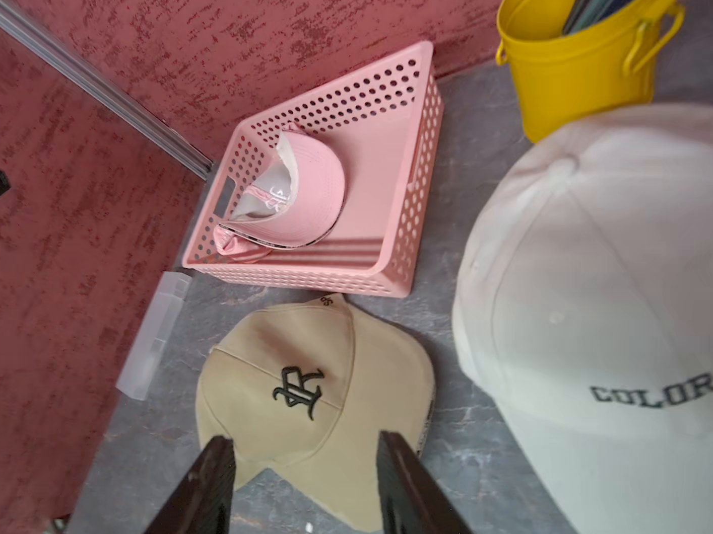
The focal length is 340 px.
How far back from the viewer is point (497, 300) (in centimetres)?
21.9

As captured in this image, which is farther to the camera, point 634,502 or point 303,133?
point 303,133

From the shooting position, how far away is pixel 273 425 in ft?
0.999

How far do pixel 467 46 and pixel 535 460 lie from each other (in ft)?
1.395

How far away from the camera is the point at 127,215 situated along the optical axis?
646 millimetres

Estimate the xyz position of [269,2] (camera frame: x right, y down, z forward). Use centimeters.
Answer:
(-11.5, -32.2, 42.2)

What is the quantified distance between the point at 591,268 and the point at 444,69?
379 millimetres

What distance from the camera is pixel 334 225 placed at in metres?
0.454

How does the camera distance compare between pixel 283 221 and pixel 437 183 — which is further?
pixel 283 221

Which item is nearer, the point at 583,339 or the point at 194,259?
the point at 583,339

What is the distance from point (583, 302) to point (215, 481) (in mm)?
188

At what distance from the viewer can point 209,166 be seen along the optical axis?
783 mm

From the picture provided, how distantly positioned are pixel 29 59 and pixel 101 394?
0.593 m

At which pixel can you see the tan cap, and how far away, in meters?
(316, 384), 0.310 meters

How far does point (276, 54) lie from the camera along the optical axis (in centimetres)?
49.3

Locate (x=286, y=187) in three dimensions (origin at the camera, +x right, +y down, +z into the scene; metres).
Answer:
(-0.112, -0.116, 0.514)

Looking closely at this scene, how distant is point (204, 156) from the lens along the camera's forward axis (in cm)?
77.2

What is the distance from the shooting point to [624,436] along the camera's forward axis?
0.749 ft
